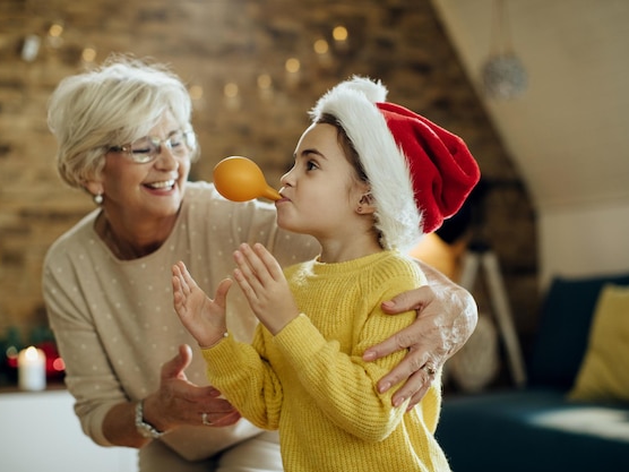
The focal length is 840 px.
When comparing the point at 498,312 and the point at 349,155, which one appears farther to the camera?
the point at 498,312

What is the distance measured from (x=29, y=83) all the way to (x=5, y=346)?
1273 millimetres

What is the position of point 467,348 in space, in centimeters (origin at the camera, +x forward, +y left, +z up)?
(454, -83, -60)

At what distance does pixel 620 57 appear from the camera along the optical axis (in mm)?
4236

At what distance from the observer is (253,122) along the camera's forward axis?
459 cm

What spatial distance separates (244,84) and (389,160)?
3283mm

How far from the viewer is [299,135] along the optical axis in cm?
471

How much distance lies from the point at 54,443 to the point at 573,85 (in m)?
3.18

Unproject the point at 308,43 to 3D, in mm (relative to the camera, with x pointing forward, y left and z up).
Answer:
(4731, 35, 1079)

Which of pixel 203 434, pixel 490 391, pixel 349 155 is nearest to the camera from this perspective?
pixel 349 155

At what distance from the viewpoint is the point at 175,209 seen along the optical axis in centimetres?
186

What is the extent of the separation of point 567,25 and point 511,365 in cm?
192

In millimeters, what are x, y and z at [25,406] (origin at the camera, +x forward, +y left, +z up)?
(3342, 1143, -676)

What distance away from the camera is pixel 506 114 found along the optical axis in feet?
16.7

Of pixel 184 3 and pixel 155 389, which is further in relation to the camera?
pixel 184 3

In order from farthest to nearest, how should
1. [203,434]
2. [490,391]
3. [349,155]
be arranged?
[490,391], [203,434], [349,155]

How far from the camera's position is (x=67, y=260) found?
1994 mm

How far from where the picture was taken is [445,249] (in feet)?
15.2

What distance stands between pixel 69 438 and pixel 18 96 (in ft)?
5.67

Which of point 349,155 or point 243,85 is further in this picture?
point 243,85

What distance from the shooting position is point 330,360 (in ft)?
4.08

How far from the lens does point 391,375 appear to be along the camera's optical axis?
1272 millimetres

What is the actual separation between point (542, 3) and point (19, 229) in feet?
9.44
